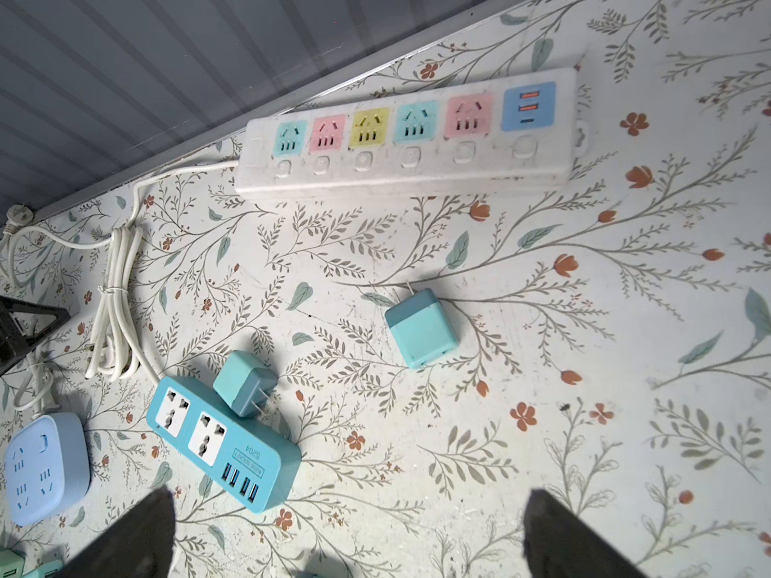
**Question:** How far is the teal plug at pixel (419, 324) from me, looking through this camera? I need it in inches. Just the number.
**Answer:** 10.3

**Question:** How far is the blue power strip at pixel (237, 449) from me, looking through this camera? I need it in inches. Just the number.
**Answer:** 11.7

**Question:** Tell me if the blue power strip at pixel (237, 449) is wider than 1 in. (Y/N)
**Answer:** Y

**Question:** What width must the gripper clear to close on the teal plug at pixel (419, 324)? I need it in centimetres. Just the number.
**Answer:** 4.0

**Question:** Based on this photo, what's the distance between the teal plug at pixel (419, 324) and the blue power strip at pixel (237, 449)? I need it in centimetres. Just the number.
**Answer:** 18.0

